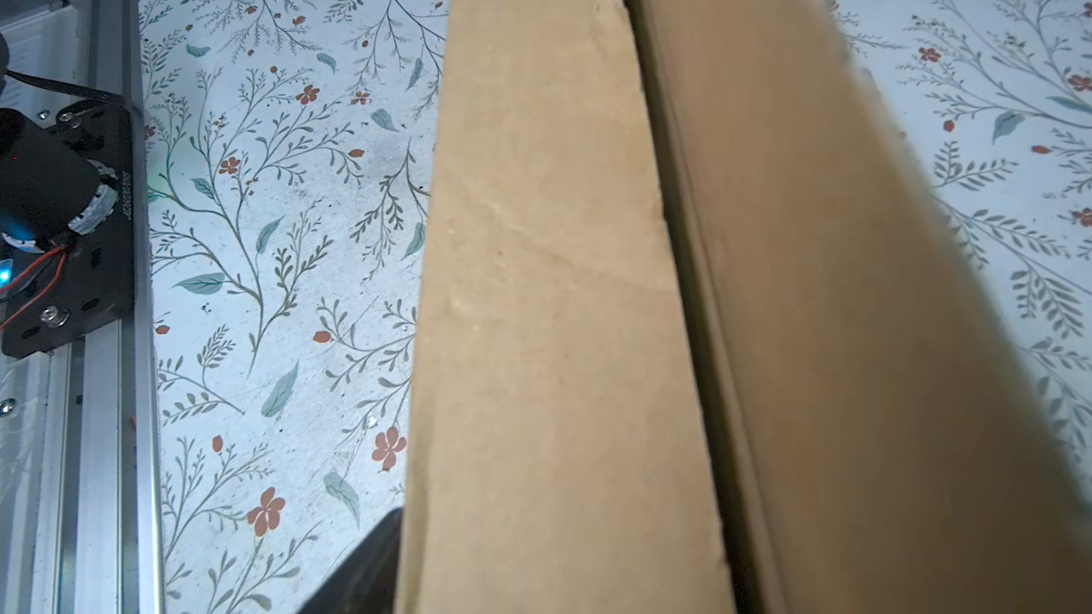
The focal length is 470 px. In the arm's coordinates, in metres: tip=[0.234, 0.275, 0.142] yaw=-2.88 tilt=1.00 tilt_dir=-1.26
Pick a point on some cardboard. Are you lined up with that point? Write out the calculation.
Cardboard: at (536, 320)
Where the gripper would land if lowered straight down: (590, 547)
Offset right in the picture ≈ -0.003 m
Offset up in the picture ≈ 0.028 m
Picture right, in the arm's axes = (cos(yaw), sin(yaw)) = (cos(-2.88), sin(-2.88)) = (-0.966, -0.259)
Picture up, in the arm's axes = (-sin(yaw), cos(yaw)) = (0.259, -0.966)
Move = offset right * picture right + offset up * picture up = -0.003 * (-0.966, -0.259) + 0.028 * (0.259, -0.966) = (0.010, -0.026) m
New position = tip + move = (0.234, 0.275) + (0.010, -0.026) = (0.244, 0.249) m
Distance to move = sqrt(0.010^2 + (-0.026)^2) = 0.028 m
Lined up (within 0.02 m)? 0.028 >= 0.02, so no
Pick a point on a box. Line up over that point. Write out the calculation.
Box: at (577, 329)
Where the gripper would land if lowered straight down: (590, 547)
Offset right in the picture ≈ 0.004 m
Offset up in the picture ≈ 0.026 m
Picture right, in the arm's axes = (cos(yaw), sin(yaw)) = (cos(-2.88), sin(-2.88)) = (-0.966, -0.259)
Picture up, in the arm's axes = (-sin(yaw), cos(yaw)) = (0.259, -0.966)
Move = offset right * picture right + offset up * picture up = 0.004 * (-0.966, -0.259) + 0.026 * (0.259, -0.966) = (0.003, -0.026) m
New position = tip + move = (0.234, 0.275) + (0.003, -0.026) = (0.237, 0.249) m
Distance to move = sqrt(0.003^2 + (-0.026)^2) = 0.026 m
Lined up before moving (within 0.02 m)? 0.026 >= 0.02, so no
